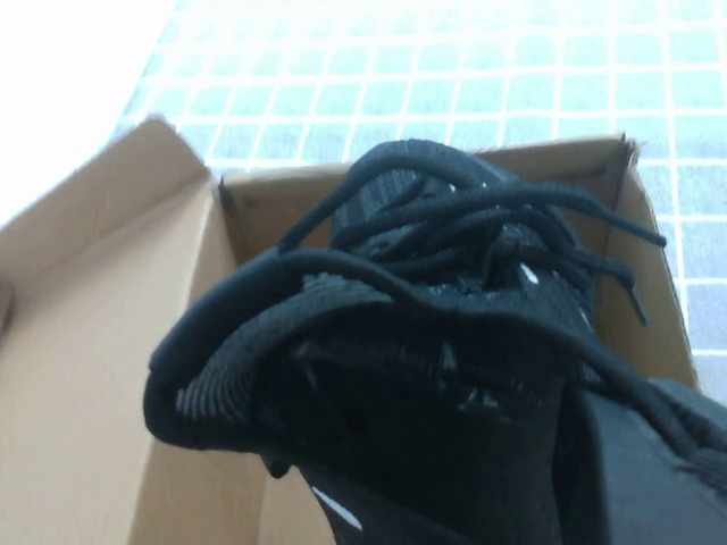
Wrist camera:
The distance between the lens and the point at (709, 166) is 18.2 inches.
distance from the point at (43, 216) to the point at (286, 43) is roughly 12.0 inches
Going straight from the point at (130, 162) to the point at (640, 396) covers 12.8 inches.
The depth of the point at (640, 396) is 3.9 inches.
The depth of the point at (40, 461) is 13.5 inches.
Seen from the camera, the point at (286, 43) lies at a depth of 24.6 inches.
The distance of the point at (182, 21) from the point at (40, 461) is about 18.9 inches.
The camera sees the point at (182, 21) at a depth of 26.6 inches.
